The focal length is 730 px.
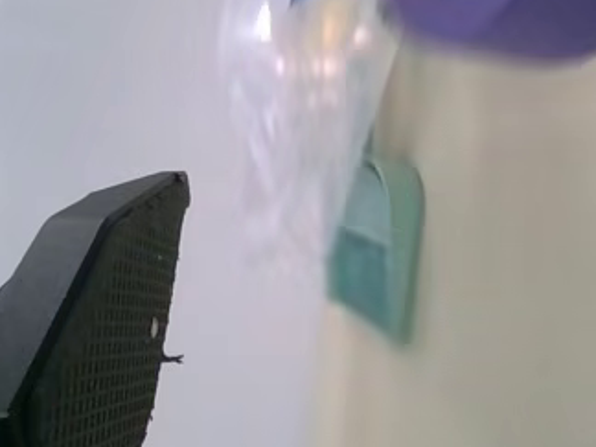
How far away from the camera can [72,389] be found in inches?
2.71

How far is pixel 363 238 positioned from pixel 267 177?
0.235 ft

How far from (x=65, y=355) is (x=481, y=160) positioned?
302 mm

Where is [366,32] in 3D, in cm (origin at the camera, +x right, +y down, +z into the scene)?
(4.0, -11.2, 41.3)

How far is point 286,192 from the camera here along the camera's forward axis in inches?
17.38

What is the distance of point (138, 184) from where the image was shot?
9.6cm

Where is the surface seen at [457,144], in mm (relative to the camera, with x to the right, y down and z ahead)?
(82, -41, 366)

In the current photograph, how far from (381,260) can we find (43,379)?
356 millimetres

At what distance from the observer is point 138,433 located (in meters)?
0.087

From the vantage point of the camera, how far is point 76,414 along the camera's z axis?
70 millimetres

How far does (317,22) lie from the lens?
43.1cm

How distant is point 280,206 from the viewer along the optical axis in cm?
44.5

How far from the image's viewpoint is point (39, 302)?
69mm

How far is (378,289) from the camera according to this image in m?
0.417

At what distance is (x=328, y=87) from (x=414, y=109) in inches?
2.11

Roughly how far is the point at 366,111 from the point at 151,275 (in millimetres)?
342

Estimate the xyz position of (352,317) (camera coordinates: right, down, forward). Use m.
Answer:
(0.035, 0.058, 0.464)
